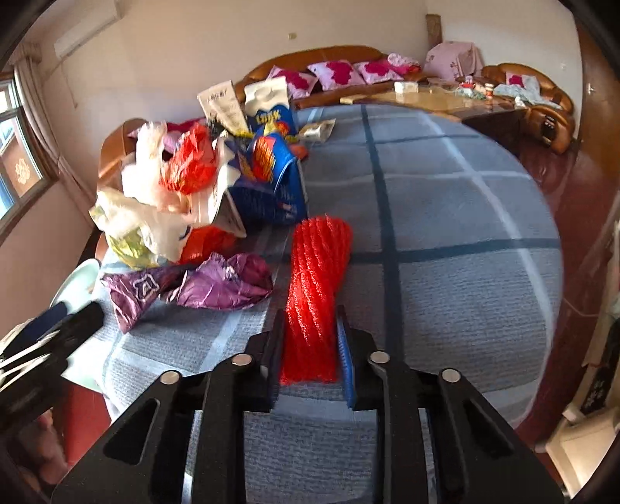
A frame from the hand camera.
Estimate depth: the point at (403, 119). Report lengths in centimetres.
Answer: 33 centimetres.
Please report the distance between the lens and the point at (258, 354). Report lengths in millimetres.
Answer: 82 millimetres.
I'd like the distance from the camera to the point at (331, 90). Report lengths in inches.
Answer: 72 inches.
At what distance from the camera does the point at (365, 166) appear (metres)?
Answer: 0.25 metres.
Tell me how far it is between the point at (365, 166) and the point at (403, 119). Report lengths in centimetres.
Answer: 17 centimetres.
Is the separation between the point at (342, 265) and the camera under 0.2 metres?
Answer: Yes.
